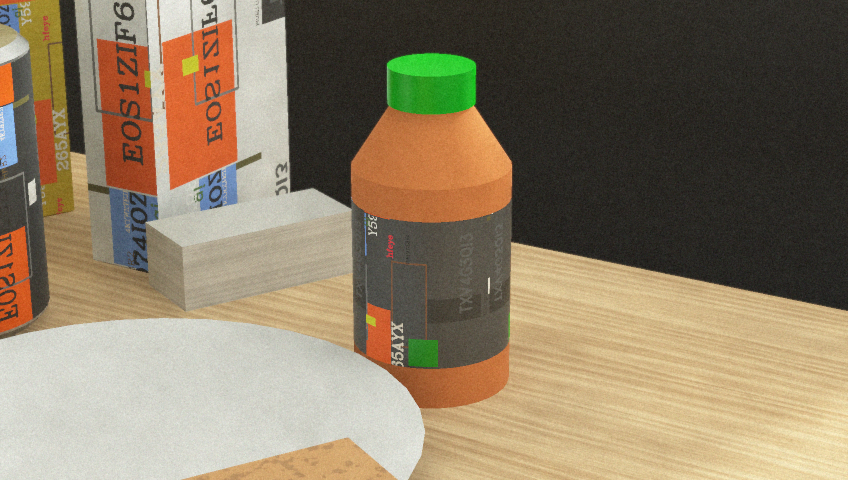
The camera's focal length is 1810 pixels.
Comparing how far pixel 710,42 and the block @ 249,248 are from the camera, the nearer is the block @ 249,248.
The range from the camera to pixel 48,231 is 79.0 cm.
The image puts the bottle @ 433,237 at a depth of 60.1 cm.
The difference in camera distance, pixel 840,270 minus pixel 195,324, is 27.2 cm.
